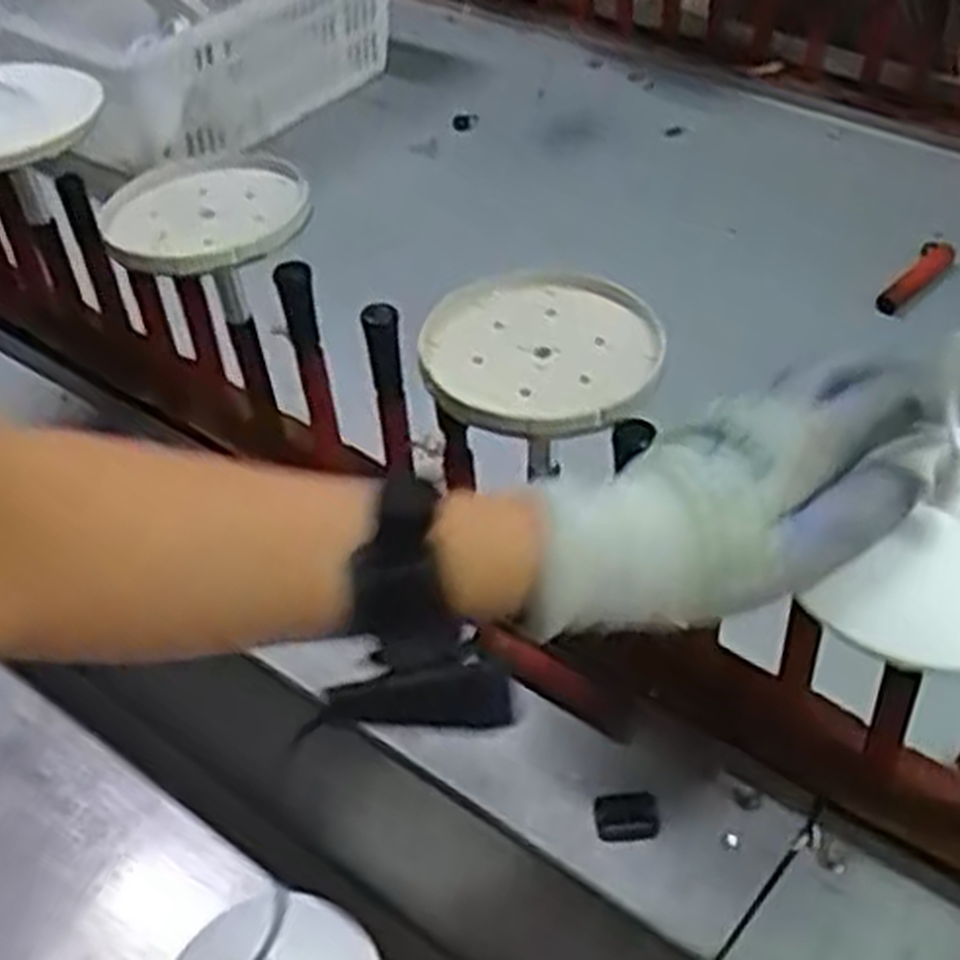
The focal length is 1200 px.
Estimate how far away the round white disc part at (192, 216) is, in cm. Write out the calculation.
Opposite edges: (100, 235), (310, 190)
True size ≈ 11.8 cm
Size in the image = √((310 − 100)² + (235 − 190)²) = 215 px
Distance = focal length × true size ÷ size in the image = 1200 × 11.8 ÷ 215 = 65.9 cm
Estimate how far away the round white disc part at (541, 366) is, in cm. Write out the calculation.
Opposite edges: (417, 353), (666, 353)
True size ≈ 11.5 cm
Size in the image = 666 − 417 = 249 px
Distance = focal length × true size ÷ size in the image = 1200 × 11.5 ÷ 249 = 55.4 cm
